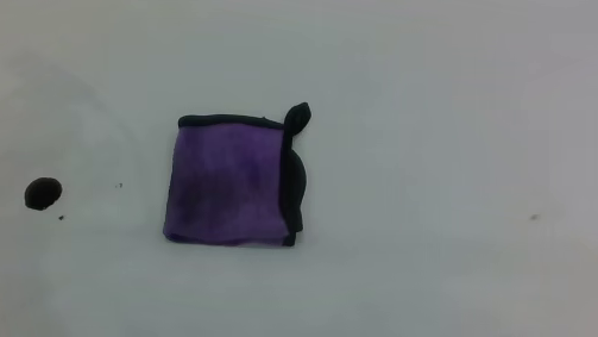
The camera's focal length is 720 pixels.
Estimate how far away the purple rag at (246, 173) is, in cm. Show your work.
True size ≈ 11.0 cm
Edges: (172, 168), (305, 177)
Size in pixels = √((305 - 172)² + (177 - 168)²) = 133 px
Depth = focal length · true size / size in pixels = 720 · 11.0 / 133 = 59.5 cm
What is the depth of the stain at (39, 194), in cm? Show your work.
True size ≈ 3.0 cm
Edges: (25, 194), (61, 194)
Size in pixels = 61 - 25 = 36 px
Depth = focal length · true size / size in pixels = 720 · 3.0 / 36 = 60.0 cm
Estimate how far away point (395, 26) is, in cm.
67.9
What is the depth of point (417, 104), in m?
0.627
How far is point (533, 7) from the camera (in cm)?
67.7
